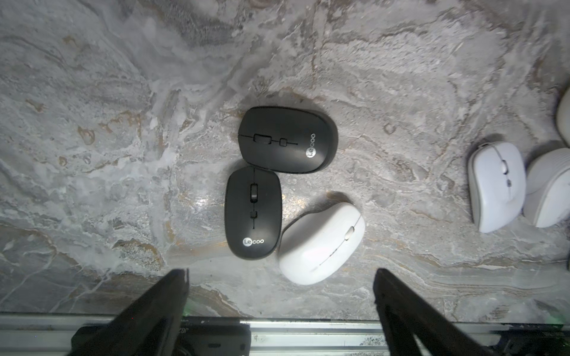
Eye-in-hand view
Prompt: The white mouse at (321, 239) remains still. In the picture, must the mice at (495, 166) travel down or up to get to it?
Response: Down.

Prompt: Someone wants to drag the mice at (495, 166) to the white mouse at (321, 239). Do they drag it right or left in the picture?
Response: Left.

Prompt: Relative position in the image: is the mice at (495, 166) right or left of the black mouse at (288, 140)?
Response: Right.

